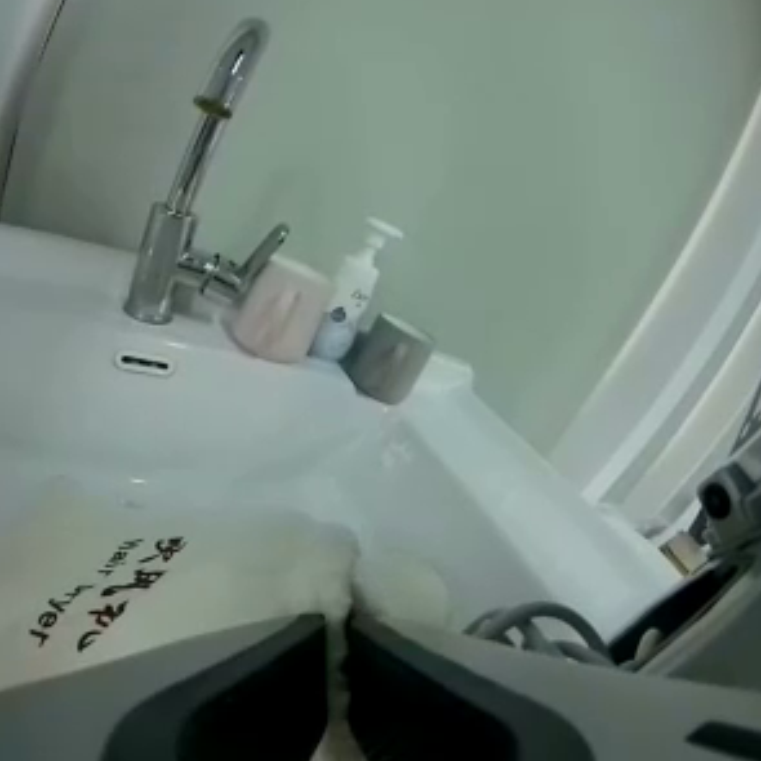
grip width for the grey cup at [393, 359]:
88 mm
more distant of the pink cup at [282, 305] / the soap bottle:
the soap bottle
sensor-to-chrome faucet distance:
279 mm
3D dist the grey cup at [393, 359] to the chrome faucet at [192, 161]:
292 mm
